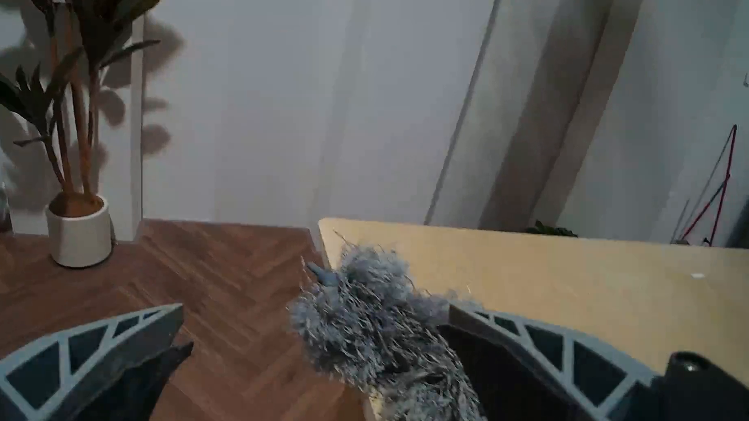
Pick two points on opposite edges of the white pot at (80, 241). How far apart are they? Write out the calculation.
True span ~ 21.9 cm
Edge pixels: (49, 239), (111, 229)
Apparent span = sqrt((111 - 49)**2 + (239 - 229)**2) = 63 px
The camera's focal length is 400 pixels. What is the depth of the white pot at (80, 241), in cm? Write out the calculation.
Distance = focal length * true span / apparent span = 400 * 21.9 / 63 = 139.0 cm
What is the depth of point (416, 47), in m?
1.492
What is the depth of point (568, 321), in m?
0.409
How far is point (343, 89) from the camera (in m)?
1.610
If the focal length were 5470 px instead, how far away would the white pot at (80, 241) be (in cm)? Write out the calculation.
Distance = focal length * true span / apparent span = 5470 * 21.9 / 63 = 1901.5 cm
